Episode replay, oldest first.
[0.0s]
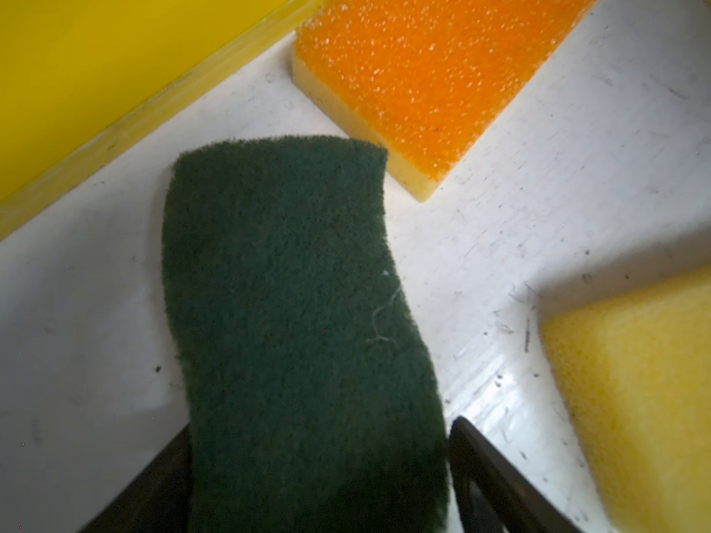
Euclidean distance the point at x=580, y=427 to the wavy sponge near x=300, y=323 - 100 millimetres
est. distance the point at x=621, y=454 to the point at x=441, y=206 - 88 millimetres
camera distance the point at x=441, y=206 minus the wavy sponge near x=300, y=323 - 29 millimetres
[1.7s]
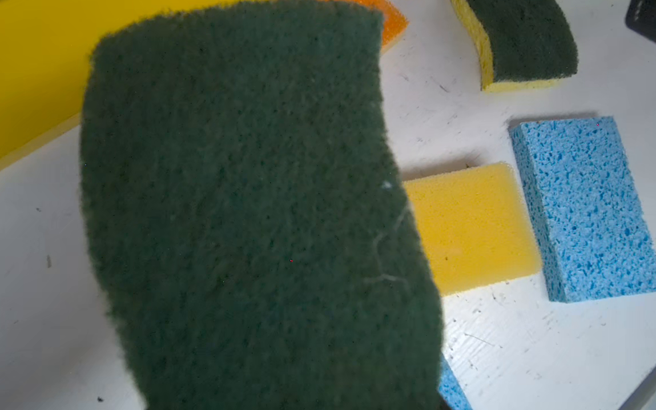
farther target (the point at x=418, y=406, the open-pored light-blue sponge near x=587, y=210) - the open-pored light-blue sponge near x=587, y=210
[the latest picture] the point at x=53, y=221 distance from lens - 235 millimetres
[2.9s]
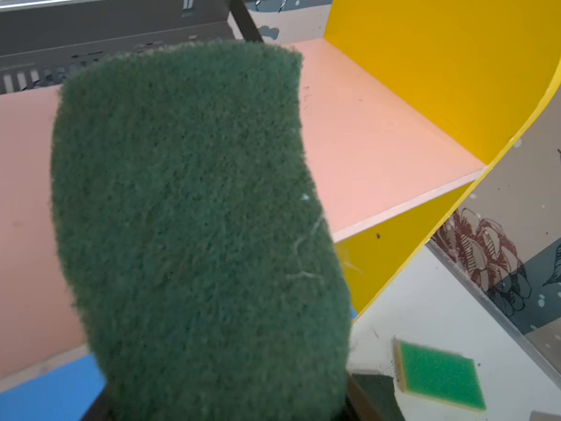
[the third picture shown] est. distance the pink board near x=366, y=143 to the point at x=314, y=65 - 107 millimetres
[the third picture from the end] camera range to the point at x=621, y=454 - 96 millimetres
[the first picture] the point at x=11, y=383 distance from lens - 88 millimetres
